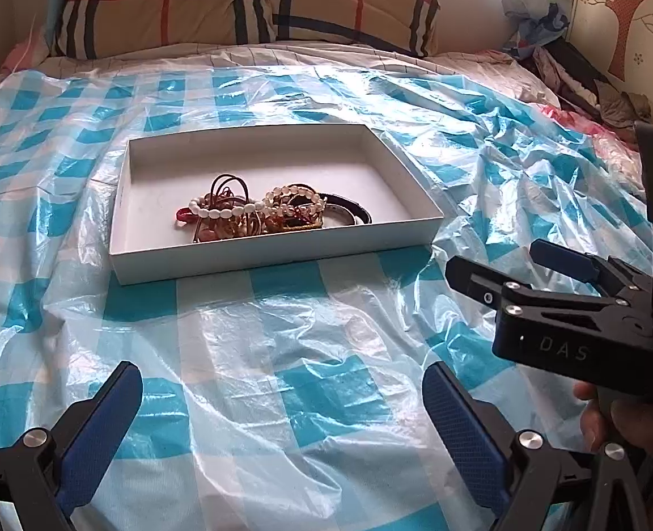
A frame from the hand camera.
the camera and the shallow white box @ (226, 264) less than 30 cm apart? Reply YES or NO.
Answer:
YES
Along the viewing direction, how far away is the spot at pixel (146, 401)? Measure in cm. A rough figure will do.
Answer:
16 cm
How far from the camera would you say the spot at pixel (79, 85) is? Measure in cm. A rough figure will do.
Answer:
54 cm
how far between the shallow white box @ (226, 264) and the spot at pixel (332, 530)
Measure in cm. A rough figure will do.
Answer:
20 cm
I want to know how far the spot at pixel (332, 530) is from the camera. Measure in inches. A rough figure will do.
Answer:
5 in
